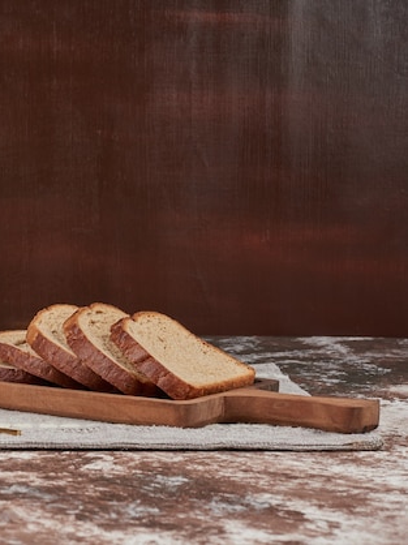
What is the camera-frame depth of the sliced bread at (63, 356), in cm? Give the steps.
Opposite edges: (55, 304), (92, 390)
Real span parallel to the image plane: about 7.6 cm
Apparent span = sqrt((92 - 55)^2 + (390 - 304)^2) = 94 px
Focal length: about 1930 px
Distance = focal length * real span / apparent span = 1930 * 7.6 / 94 = 156.0 cm
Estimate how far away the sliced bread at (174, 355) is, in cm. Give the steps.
Opposite edges: (119, 319), (234, 389)
Real span parallel to the image plane: about 10.9 cm
Apparent span = sqrt((234 - 119)^2 + (389 - 319)^2) = 135 px
Distance = focal length * real span / apparent span = 1930 * 10.9 / 135 = 155.8 cm
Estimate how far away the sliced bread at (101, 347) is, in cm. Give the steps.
Opposite edges: (94, 303), (132, 395)
Real span parallel to the image plane: about 8.1 cm
Apparent span = sqrt((132 - 94)^2 + (395 - 303)^2) = 100 px
Distance = focal length * real span / apparent span = 1930 * 8.1 / 100 = 156.3 cm
